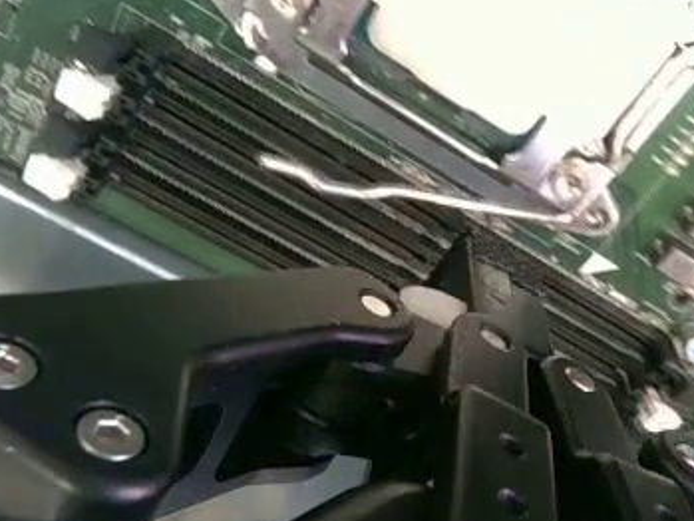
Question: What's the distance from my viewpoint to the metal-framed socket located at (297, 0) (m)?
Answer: 0.160 m.

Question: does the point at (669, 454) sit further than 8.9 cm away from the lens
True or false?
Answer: True.

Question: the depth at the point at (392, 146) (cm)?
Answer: 17.6 cm.

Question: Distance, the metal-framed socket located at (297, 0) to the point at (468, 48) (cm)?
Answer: 3.5 cm.

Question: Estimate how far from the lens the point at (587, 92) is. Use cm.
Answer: 16.0 cm.

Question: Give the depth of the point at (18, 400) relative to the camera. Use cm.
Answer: 7.3 cm.

